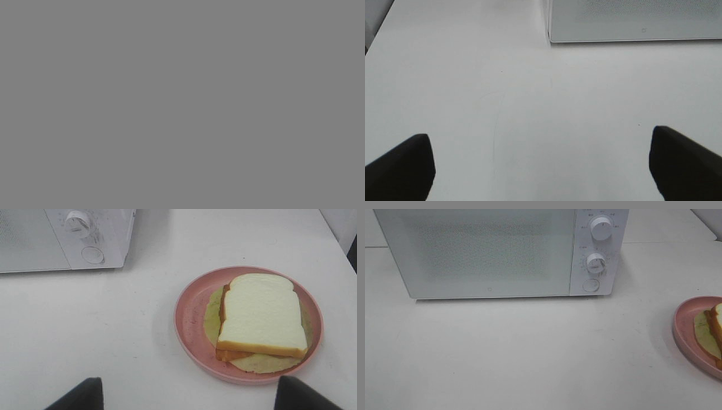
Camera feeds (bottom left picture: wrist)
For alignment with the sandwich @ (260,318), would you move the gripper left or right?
right
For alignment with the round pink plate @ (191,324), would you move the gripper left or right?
right
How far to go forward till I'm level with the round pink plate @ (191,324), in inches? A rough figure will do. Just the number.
12
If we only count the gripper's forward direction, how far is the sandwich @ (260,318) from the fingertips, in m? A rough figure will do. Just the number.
0.26
